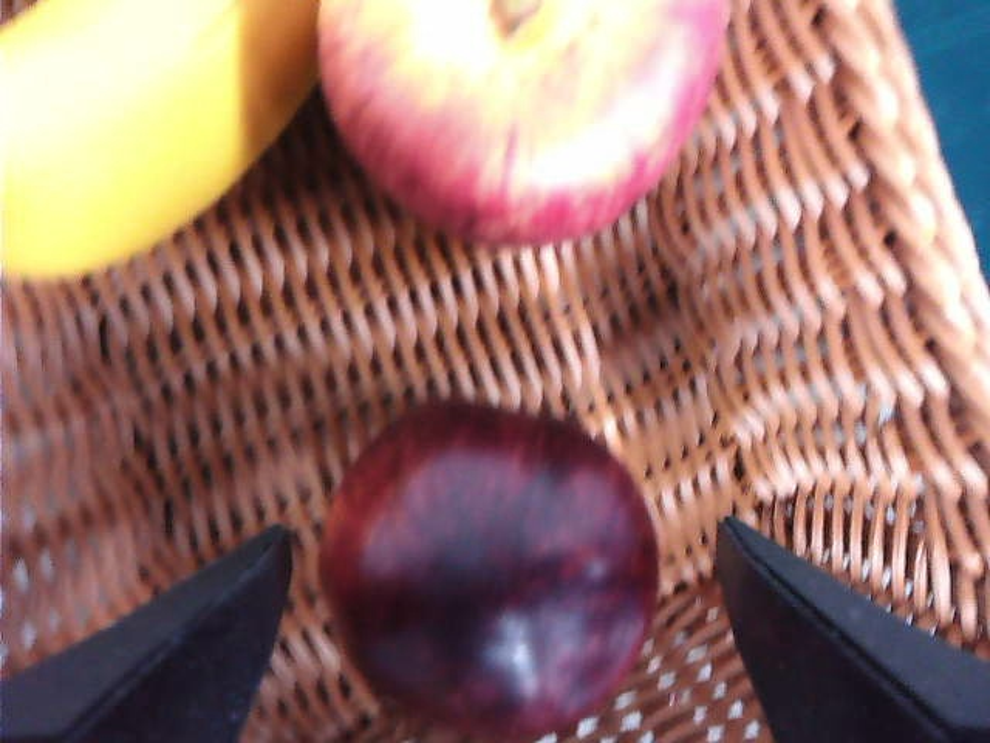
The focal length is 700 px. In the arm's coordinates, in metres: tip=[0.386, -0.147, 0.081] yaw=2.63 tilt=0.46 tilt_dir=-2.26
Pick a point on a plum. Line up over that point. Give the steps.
Plum: pixel (492, 570)
Going straight down, the gripper lands at: (512, 541)
Offset right in the picture ≈ -0.005 m
Offset up in the picture ≈ -0.002 m
Picture right, in the arm's axes = (cos(yaw), sin(yaw)) = (cos(2.63), sin(2.63)) = (-0.872, 0.490)
Picture up, in the arm's axes = (-sin(yaw), cos(yaw)) = (-0.490, -0.872)
Move = offset right × picture right + offset up × picture up = -0.005 × (-0.872, 0.490) + (-0.002) × (-0.490, -0.872) = (0.005, -0.001) m
Goal = tip + move = (0.386, -0.147) + (0.005, -0.001) = (0.391, -0.148) m
Length of the move = √(0.005² + (-0.001)²) = 0.005 m
Already lined up (within 0.02 m)? 0.005 < 0.02, so yes
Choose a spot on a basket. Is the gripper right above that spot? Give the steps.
Basket: pixel (805, 356)
Going straight down, the gripper lands at: (512, 541)
Offset right in the picture ≈ 0.063 m
Offset up in the picture ≈ 0.035 m
Picture right, in the arm's axes = (cos(yaw), sin(yaw)) = (cos(2.63), sin(2.63)) = (-0.872, 0.490)
Picture up, in the arm's axes = (-sin(yaw), cos(yaw)) = (-0.490, -0.872)
Move = offset right × picture right + offset up × picture up = 0.063 × (-0.872, 0.490) + 0.035 × (-0.490, -0.872) = (-0.072, 0.000) m
Goal = tip + move = (0.386, -0.147) + (-0.072, 0.000) = (0.314, -0.147) m
Length of the move = √((-0.072)² + 0.000²) = 0.072 m
Lined up (within 0.02 m)? 0.072 ≥ 0.02, so no
